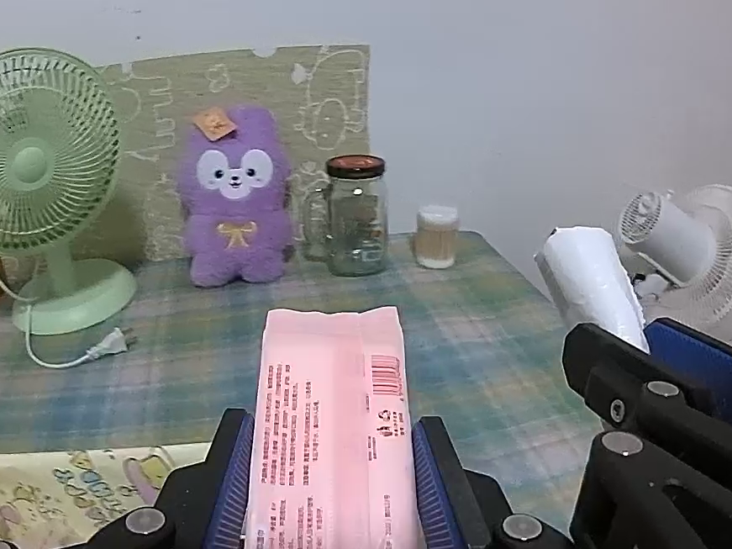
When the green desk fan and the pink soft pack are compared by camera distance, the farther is the green desk fan.
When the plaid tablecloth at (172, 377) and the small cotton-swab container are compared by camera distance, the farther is the small cotton-swab container.
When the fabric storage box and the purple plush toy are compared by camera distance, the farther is the purple plush toy.
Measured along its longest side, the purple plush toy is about 224mm.
